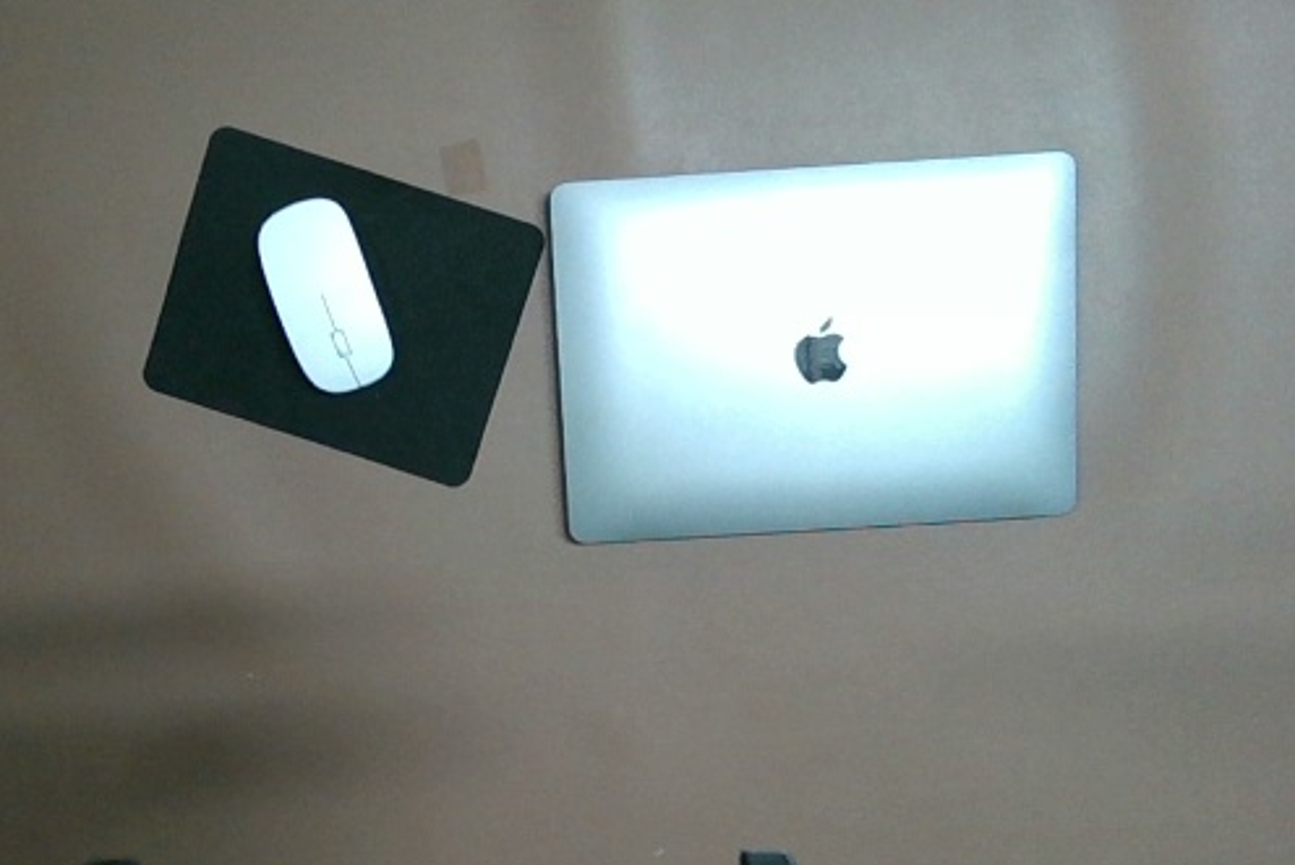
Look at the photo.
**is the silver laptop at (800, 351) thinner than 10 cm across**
no

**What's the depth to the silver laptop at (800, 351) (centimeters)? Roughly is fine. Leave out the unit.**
59

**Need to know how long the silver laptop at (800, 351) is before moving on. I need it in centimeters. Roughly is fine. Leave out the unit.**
30

